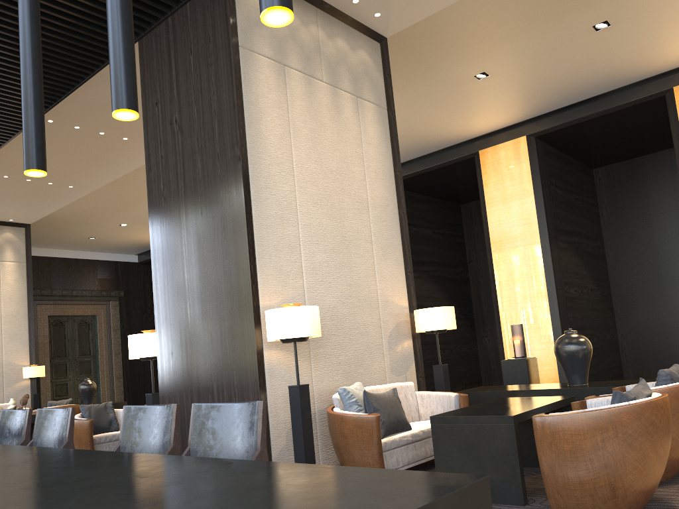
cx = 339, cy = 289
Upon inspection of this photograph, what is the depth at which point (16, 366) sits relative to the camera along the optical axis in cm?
1124

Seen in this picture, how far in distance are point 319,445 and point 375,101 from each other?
3350 millimetres

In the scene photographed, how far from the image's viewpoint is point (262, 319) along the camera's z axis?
14.0ft

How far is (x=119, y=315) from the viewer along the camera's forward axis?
53.1 feet

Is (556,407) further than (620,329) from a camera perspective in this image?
No

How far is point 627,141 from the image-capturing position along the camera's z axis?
10.0m

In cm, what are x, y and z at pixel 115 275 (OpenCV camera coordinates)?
(-622, -39, 1632)

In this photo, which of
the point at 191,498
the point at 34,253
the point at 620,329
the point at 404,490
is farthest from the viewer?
the point at 34,253

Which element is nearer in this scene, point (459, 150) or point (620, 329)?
point (459, 150)

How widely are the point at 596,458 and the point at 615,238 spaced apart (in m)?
9.43

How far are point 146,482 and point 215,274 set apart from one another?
309cm

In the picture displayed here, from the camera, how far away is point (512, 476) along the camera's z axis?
344cm

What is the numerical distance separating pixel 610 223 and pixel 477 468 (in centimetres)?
919

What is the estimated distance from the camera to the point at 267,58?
4.71 m

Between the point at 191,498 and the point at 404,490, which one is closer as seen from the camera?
the point at 404,490

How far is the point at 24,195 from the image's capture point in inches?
395

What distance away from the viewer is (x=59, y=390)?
48.8 feet

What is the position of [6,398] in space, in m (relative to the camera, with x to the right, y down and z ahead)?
(-6.26, 2.06, 11.03)

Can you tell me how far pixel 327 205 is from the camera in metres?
5.00

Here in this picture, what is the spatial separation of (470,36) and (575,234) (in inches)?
189

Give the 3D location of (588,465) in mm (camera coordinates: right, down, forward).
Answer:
(1242, 880, 2929)

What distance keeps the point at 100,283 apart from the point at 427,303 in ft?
30.4

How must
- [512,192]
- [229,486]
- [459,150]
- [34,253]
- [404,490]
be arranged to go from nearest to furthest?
[404,490]
[229,486]
[512,192]
[459,150]
[34,253]
